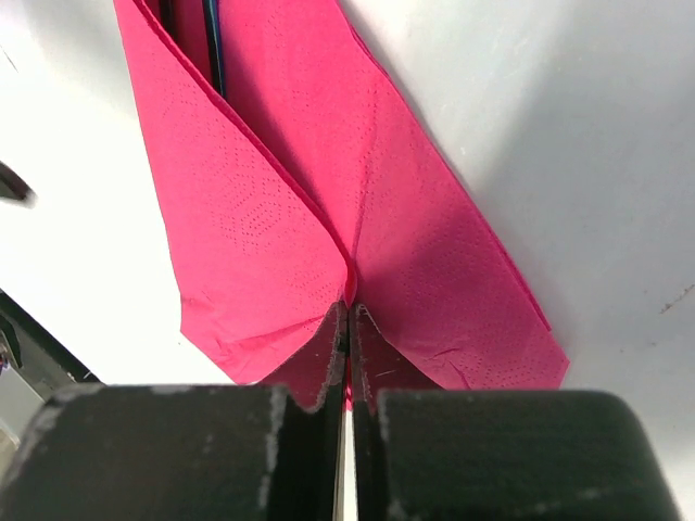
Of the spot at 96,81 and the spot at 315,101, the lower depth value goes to the spot at 315,101.
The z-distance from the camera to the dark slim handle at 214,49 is 14 centimeters.
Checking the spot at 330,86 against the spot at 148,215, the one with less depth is the spot at 330,86.
